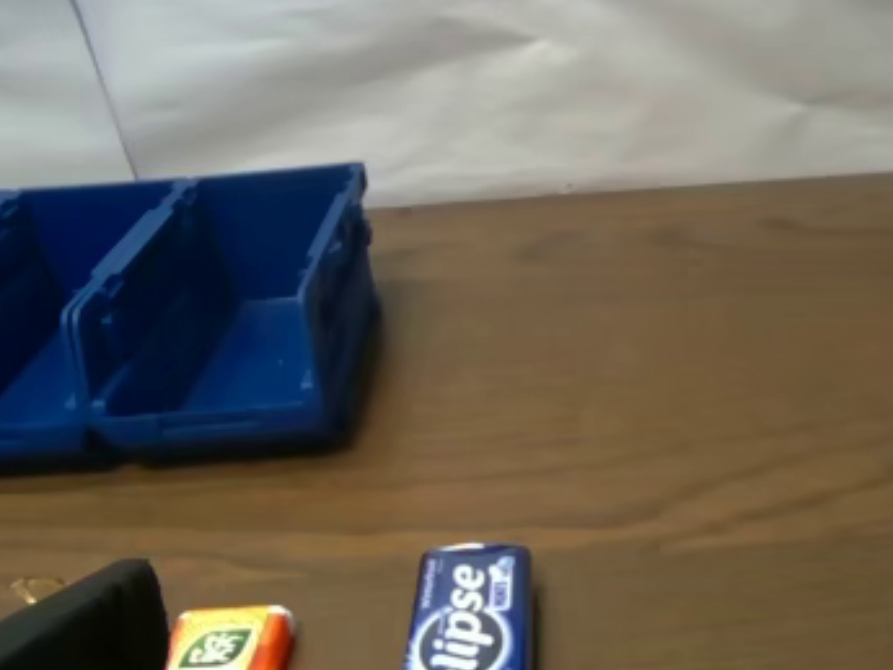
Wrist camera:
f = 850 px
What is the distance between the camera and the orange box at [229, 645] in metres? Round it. About 0.28 meters from the camera.
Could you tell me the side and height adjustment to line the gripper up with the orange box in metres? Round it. 0.11 meters to the left and 0.15 meters down in the gripper frame.
